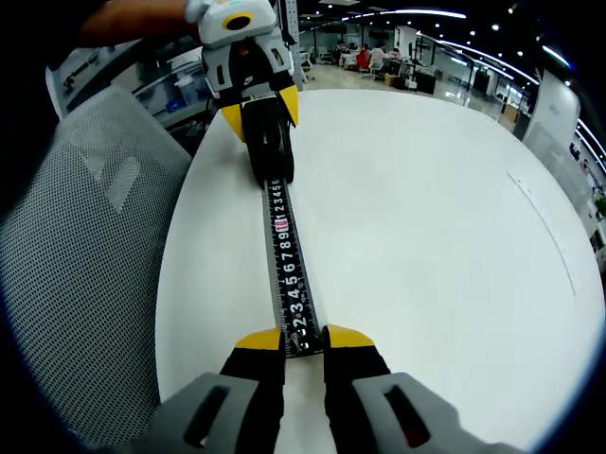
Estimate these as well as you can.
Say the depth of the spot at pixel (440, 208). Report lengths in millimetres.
186 mm
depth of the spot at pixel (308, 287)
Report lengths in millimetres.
134 mm
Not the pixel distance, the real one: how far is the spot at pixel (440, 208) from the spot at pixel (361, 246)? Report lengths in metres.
0.112 m
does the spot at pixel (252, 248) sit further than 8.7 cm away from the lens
Yep
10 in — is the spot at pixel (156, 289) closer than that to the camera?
Yep
